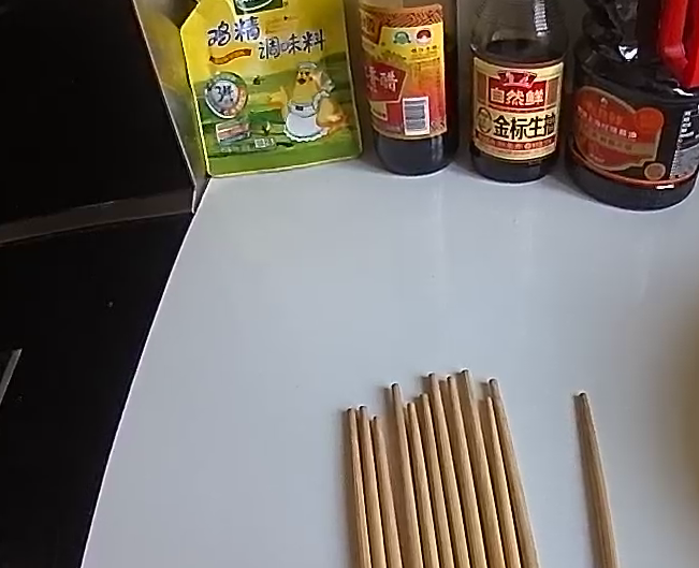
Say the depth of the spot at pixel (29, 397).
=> 40.3 centimeters
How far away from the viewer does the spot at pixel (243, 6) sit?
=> 46.9 centimeters
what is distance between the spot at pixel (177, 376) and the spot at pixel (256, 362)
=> 5.0 centimeters
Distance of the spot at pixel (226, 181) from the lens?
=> 52.9 centimeters
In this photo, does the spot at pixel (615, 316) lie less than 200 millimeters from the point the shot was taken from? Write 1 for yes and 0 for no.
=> 0
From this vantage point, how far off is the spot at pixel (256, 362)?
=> 38.8 centimeters
